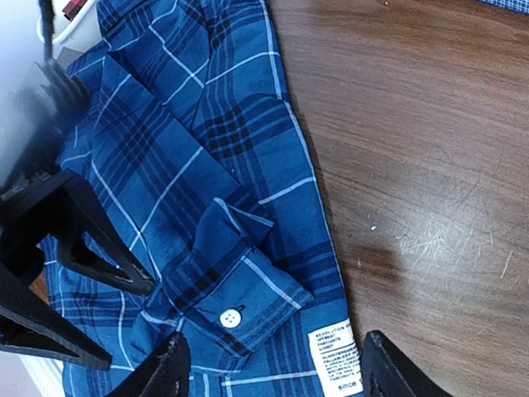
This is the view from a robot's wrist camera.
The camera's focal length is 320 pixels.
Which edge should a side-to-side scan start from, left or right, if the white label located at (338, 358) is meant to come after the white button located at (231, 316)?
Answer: left
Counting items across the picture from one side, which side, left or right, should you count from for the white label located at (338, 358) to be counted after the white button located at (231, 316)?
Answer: left
